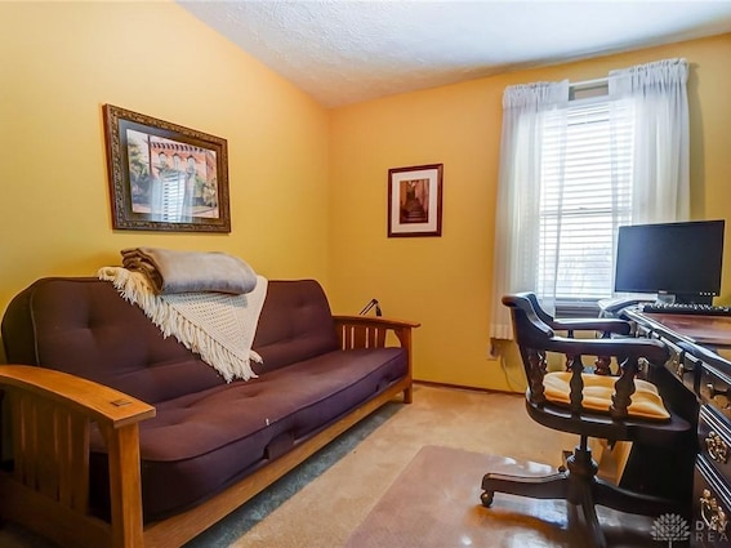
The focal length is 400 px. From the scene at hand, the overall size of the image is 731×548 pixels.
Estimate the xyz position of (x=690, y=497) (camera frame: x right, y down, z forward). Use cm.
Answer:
(120, 82, 142)

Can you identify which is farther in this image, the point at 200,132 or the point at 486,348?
the point at 486,348

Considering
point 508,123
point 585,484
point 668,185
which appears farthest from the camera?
point 508,123

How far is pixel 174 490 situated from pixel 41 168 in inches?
56.5

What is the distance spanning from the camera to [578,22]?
2.21 m

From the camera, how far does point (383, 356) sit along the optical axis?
8.05ft

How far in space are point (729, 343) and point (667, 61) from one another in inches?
83.7

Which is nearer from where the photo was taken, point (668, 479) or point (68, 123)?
point (668, 479)

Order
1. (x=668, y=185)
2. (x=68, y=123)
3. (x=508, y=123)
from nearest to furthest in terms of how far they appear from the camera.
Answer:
(x=68, y=123) < (x=668, y=185) < (x=508, y=123)

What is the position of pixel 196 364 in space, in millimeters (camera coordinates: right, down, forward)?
(-774, 415, 1866)

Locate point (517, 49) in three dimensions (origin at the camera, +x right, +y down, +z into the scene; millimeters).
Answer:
(976, -1437, 2514)

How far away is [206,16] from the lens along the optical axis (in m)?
2.27

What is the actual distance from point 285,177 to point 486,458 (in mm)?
2332

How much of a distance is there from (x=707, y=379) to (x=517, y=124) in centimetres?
221

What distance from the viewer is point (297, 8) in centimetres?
217

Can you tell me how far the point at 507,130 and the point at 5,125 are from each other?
8.82ft

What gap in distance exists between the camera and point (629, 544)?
1.36 m

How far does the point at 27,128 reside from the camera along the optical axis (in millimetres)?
1667

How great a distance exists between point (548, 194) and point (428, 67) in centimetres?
122

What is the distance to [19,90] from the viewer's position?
164 cm

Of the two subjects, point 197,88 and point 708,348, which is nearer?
point 708,348

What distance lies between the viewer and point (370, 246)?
3.40m

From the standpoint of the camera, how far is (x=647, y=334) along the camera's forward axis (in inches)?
56.3
